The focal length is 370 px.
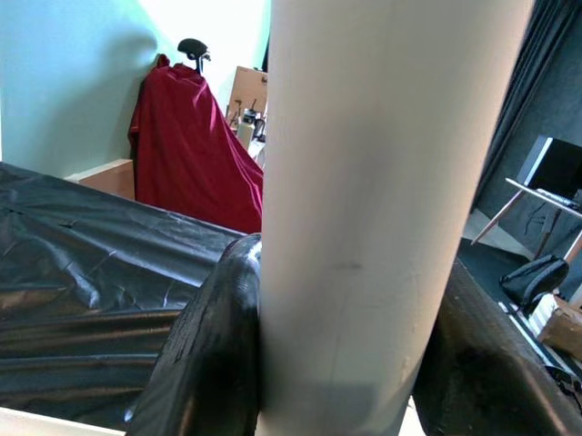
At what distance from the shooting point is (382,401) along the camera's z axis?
0.209ft

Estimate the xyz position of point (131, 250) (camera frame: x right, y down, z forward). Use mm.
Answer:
(-259, 51, 574)

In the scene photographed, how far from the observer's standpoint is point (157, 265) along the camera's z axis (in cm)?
55.3

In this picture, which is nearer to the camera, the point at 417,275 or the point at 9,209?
the point at 417,275

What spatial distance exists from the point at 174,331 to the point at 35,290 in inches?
19.04

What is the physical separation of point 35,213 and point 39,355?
33.9cm

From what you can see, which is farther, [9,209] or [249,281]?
[9,209]

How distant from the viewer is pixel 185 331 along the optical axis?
0.06m

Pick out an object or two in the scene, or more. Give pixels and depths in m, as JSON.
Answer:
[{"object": "leg", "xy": [382, 182], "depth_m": 0.056}]

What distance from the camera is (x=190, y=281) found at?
54.0 centimetres

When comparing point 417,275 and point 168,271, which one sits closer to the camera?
point 417,275

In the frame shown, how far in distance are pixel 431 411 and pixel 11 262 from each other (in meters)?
0.58

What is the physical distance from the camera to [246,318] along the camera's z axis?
6.1 cm

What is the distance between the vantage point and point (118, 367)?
360 mm

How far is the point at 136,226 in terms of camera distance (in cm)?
65.0

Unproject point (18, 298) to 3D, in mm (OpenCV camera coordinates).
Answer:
(-320, 93, 419)

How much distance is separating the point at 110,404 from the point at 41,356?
93mm

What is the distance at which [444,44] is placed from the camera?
0.05 meters
